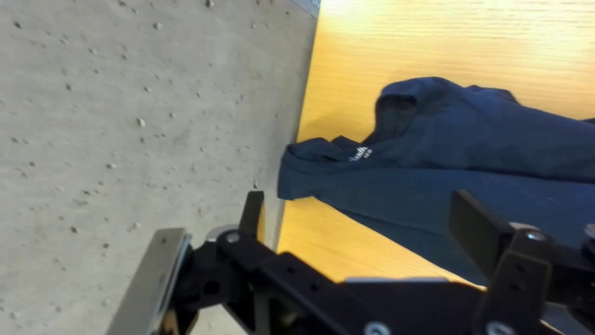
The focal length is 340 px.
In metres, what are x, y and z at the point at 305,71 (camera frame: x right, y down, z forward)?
(0.009, -0.106, 0.375)

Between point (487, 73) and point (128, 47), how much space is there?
28.3 centimetres

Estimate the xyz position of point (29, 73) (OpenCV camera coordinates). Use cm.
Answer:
(-12.3, -4.4, 15.7)

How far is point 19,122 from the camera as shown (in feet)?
0.521

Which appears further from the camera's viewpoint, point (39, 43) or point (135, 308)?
point (39, 43)

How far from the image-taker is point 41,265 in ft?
0.603

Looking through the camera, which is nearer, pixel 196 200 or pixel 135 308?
pixel 135 308

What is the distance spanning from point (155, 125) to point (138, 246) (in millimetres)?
85

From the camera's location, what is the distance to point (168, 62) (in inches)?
8.73

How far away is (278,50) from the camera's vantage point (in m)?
0.326

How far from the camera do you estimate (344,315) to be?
0.074m

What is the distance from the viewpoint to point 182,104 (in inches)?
9.47

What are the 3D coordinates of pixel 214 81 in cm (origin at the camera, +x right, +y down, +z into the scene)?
(-6.4, -6.7, 26.2)

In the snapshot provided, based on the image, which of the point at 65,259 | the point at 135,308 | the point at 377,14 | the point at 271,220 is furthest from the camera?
the point at 271,220

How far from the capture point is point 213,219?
11.93 inches

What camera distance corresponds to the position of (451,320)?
7.8 cm

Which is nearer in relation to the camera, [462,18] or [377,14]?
[462,18]

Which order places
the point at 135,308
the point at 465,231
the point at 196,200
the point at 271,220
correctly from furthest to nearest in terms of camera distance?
the point at 271,220 > the point at 196,200 > the point at 465,231 > the point at 135,308

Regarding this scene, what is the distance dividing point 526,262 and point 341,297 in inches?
2.02

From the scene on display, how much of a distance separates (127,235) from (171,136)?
7.2cm

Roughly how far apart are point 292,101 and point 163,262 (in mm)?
290

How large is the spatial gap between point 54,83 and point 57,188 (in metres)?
0.055

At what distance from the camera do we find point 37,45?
0.516 ft
